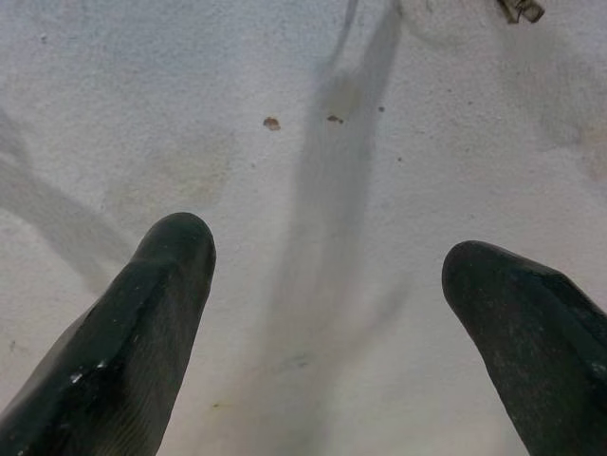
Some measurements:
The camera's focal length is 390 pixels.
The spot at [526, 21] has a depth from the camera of 20.3cm.
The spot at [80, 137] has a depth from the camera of 18.9cm.
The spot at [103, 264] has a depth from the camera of 22.4cm.
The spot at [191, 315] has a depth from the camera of 8.5cm.
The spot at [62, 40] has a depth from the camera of 16.8cm.
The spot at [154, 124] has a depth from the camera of 19.3cm.
